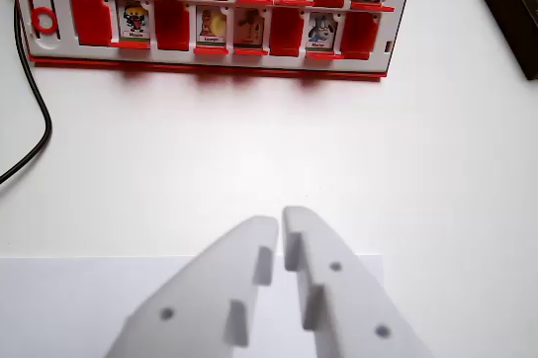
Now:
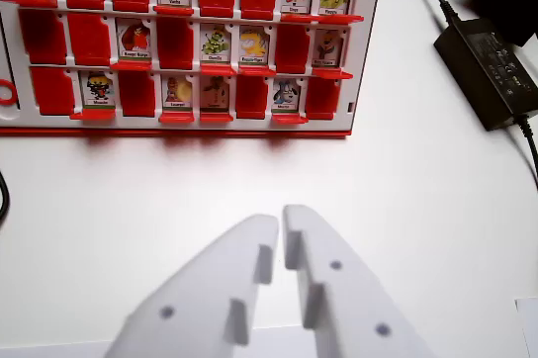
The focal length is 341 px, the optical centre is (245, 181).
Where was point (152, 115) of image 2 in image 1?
[186, 49]
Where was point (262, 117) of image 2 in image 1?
[296, 54]
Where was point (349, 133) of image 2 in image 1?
[384, 74]
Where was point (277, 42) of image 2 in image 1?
out of view
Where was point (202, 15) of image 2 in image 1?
out of view
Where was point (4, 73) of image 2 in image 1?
[45, 1]
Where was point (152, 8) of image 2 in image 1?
out of view
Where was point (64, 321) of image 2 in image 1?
[104, 238]
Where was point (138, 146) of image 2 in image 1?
[172, 82]
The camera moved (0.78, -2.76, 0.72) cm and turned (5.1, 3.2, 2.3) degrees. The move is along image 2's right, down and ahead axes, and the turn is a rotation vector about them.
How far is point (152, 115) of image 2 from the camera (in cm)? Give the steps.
In image 1: (186, 49)
Lens distortion: small
Without the rotation = (186, 49) rotated by (-5.1, -3.2, -2.3) degrees = (164, 84)
Shift in y = 84 - 115 = -31 px
Pixels from centre = 84 - 181 = -97 px
Depth = (focal length × move down - pixels from centre × move ahead) / shift = (341 × (-2.76) - (-97) × 0.72) / (-31) = (-941.16 - (-69.84)) / (-31) = -871.32 / (-31) = 28.1 cm
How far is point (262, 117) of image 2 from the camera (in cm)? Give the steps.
In image 1: (296, 54)
Lens distortion: small
Without the rotation = (296, 54) rotated by (-5.1, -3.2, -2.3) degrees = (271, 87)
Shift in y = 87 - 117 = -30 px
Pixels from centre = 87 - 181 = -94 px
Depth = (focal length × move down - pixels from centre × move ahead) / shift = (341 × (-2.76) - (-94) × 0.72) / (-30) = (-941.16 - (-67.68)) / (-30) = -873.48 / (-30) = 29.1 cm
